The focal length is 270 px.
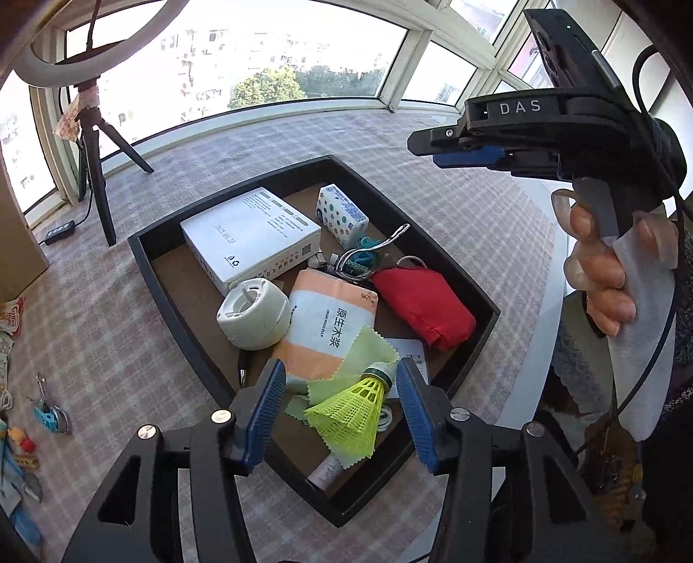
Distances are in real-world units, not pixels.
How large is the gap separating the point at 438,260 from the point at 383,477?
273mm

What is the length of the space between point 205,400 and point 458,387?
0.252 meters

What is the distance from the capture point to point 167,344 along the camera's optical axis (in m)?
0.227

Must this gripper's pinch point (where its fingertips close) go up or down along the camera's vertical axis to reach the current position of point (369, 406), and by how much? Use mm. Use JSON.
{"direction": "down", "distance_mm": 49}

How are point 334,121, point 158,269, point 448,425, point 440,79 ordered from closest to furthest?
point 448,425 < point 158,269 < point 334,121 < point 440,79

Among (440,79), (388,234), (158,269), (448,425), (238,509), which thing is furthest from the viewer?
(440,79)

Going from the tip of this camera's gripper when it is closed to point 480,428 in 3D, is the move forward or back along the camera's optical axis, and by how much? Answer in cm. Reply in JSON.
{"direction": "back", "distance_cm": 6.4}

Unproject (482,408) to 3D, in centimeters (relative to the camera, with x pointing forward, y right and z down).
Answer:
(29.2, 18.3, 15.1)

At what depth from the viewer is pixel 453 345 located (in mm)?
261

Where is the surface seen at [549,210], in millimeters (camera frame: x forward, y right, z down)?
(793, 830, -335)

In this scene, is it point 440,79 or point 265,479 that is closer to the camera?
point 265,479

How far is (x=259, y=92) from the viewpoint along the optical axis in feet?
1.448

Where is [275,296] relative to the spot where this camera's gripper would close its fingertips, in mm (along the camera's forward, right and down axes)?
(73, -52, -33)

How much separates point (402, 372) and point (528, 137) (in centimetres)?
12.6

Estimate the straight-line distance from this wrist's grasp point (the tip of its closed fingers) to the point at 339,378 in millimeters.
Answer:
87

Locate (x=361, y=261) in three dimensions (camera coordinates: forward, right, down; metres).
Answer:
(0.326, 0.023, -0.040)

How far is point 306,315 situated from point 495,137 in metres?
0.198

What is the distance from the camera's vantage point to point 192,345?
193mm

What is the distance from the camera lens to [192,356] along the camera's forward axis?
0.189 metres

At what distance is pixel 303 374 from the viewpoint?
0.212m

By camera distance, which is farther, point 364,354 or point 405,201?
point 405,201

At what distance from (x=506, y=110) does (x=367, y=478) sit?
0.897 feet

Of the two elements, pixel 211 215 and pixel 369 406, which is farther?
pixel 211 215

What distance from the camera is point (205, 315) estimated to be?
254mm

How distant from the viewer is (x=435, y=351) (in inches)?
12.14

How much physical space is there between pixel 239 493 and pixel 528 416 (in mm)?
403

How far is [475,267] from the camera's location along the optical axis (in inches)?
16.64
